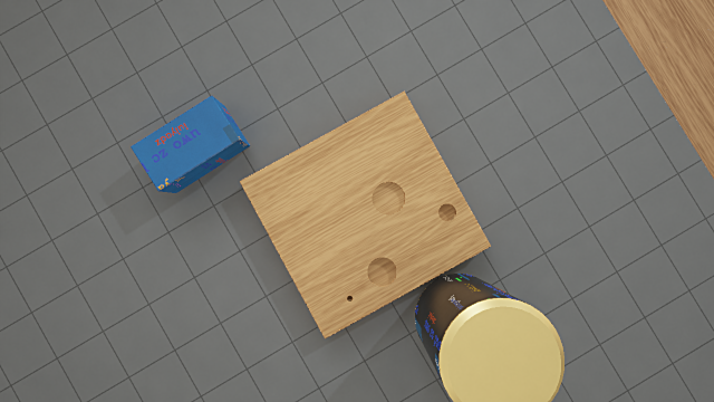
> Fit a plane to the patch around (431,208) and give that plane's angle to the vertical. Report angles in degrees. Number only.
90
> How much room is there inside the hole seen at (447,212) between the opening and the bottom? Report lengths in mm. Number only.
6
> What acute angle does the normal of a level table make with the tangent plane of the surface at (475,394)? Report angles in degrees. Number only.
90
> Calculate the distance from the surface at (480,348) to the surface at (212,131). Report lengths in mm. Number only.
246
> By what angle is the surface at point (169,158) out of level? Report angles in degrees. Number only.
0
